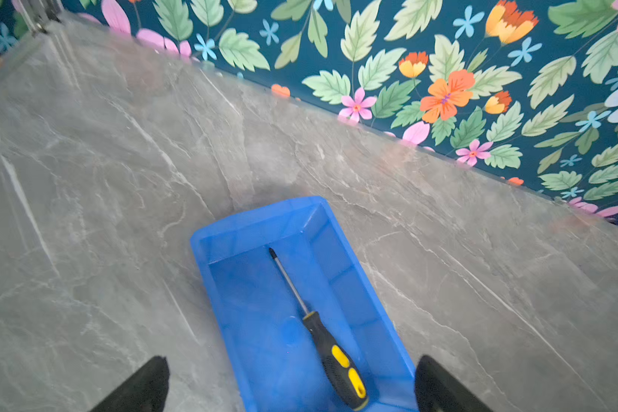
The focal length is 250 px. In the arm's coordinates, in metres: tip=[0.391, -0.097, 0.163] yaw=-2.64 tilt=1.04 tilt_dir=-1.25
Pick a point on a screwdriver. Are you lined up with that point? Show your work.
Screwdriver: pixel (338, 366)
Spot straight below the gripper: (248, 381)
Offset right in the image: about 0.089 m
Offset up in the image: about 0.012 m
Image right, in the arm's axes = (cos(yaw), sin(yaw)) = (cos(-2.64), sin(-2.64)) = (-0.877, -0.481)
Image up, in the arm's axes = (-sin(yaw), cos(yaw)) = (0.481, -0.877)
Move = offset right * image right + offset up * image up = 0.089 * (-0.877, -0.481) + 0.012 * (0.481, -0.877) = (-0.072, -0.053) m
Goal = tip + move = (0.391, -0.097) + (-0.072, -0.053) = (0.319, -0.150) m
Distance to move = sqrt((-0.072)^2 + (-0.053)^2) = 0.089 m
Lined up (within 0.02 m)? 0.089 >= 0.02, so no
